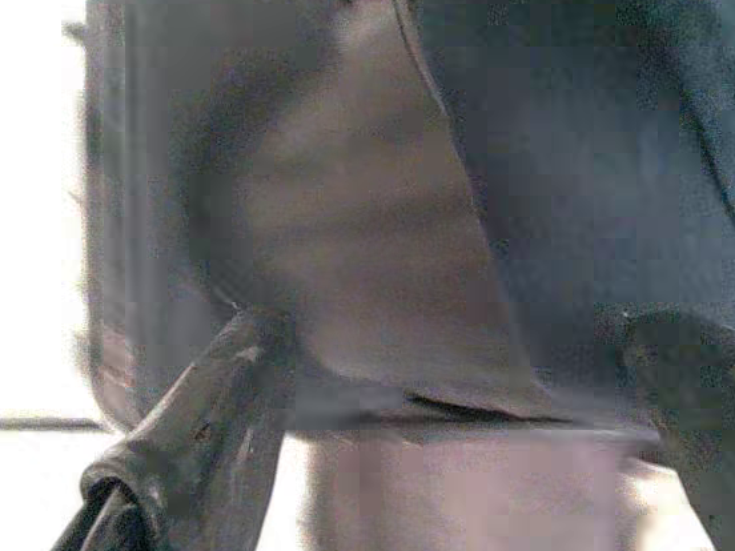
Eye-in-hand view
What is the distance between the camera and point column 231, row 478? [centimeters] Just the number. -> 6.7
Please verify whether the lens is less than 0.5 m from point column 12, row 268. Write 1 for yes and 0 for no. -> 0
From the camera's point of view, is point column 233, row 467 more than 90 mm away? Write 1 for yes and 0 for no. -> 0
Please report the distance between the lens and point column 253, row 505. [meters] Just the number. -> 0.072
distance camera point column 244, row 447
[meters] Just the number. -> 0.069
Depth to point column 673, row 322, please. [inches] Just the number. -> 3.6
